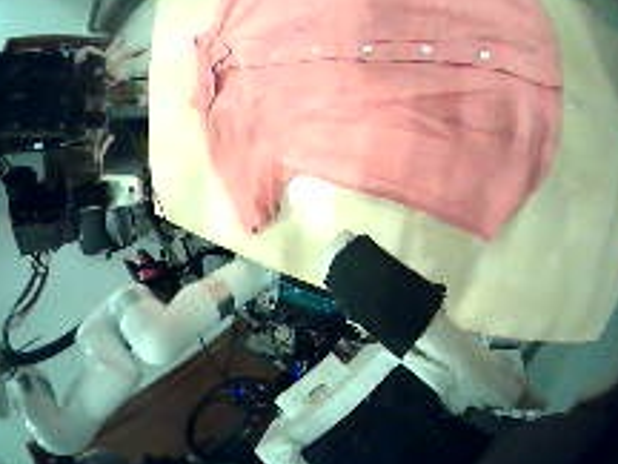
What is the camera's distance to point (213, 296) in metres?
0.38

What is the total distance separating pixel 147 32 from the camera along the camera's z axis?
138.5 cm

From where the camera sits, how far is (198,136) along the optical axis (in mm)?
415

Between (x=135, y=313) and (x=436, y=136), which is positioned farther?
(x=135, y=313)

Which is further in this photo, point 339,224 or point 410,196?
point 339,224

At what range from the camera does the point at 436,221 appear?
270 millimetres

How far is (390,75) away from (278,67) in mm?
179

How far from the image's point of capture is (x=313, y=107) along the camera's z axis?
0.28 meters

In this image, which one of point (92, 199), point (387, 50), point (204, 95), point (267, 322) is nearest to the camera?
point (92, 199)

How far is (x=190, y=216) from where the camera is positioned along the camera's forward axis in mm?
524

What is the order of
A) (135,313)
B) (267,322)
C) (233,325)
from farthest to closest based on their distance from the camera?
(233,325)
(267,322)
(135,313)

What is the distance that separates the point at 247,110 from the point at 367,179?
24.4 cm

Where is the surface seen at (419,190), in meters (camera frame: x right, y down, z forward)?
(0.146, -0.050, 0.265)

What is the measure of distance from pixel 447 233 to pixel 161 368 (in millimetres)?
1770

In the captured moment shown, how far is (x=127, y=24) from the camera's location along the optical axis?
1532mm

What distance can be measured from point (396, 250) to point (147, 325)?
0.40 metres

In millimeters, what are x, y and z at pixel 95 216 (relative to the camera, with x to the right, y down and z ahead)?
(-1969, -58, 1416)

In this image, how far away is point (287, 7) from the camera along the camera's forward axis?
0.759 feet

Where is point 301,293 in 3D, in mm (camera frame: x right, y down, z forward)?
(-14, 140, 487)

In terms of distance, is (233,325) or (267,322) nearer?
(267,322)

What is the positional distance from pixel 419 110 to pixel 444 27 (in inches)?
4.83

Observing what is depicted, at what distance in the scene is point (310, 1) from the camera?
0.21 m

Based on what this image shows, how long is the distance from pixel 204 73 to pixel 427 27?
1.404 feet
